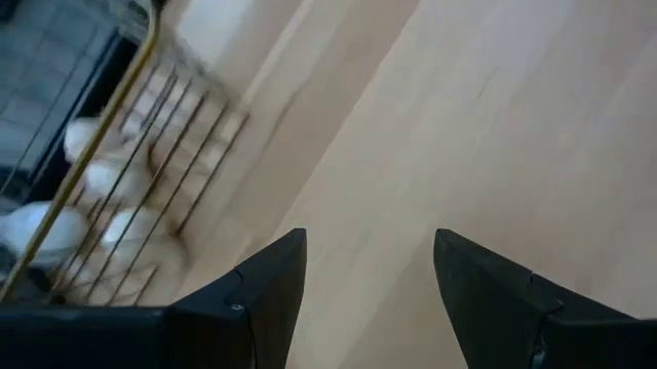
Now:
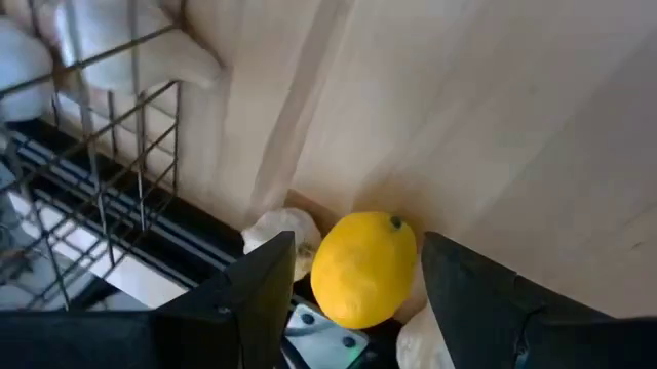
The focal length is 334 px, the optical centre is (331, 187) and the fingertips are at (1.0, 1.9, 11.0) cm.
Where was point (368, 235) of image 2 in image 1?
out of view
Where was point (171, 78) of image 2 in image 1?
[156, 260]
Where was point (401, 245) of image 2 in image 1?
out of view
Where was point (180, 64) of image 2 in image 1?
[165, 253]
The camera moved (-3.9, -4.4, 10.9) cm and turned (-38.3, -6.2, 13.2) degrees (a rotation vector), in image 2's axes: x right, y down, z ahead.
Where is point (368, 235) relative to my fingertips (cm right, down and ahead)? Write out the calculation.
In image 1: out of view, so can't triangulate
Estimated depth: about 15.3 cm
Right of the camera = (x - centre x) * depth / focal length = (368 - 331) * 15.3 / 334 = 1.7 cm
Down from the camera = (y - centre y) * depth / focal length = (235 - 187) * 15.3 / 334 = 2.2 cm
Offset = (right, down, depth) - fingertips = (1.7, 2.2, 15.3) - (1.0, 1.9, 11.0) = (0.7, 0.3, 4.3) cm
Between the fingers? no
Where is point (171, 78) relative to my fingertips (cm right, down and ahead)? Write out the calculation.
In image 1: (156, 260)
Lens distortion: small, but the parallax is too slight for a reliable depth
Estimated depth: about 15.6 cm
Right of the camera = (x - centre x) * depth / focal length = (171 - 331) * 15.6 / 334 = -7.5 cm
Down from the camera = (y - centre y) * depth / focal length = (78 - 187) * 15.6 / 334 = -5.1 cm
Offset = (right, down, depth) - fingertips = (-7.5, -5.1, 15.6) - (1.0, 1.9, 11.0) = (-8.5, -7.0, 4.6) cm
Between the fingers? no
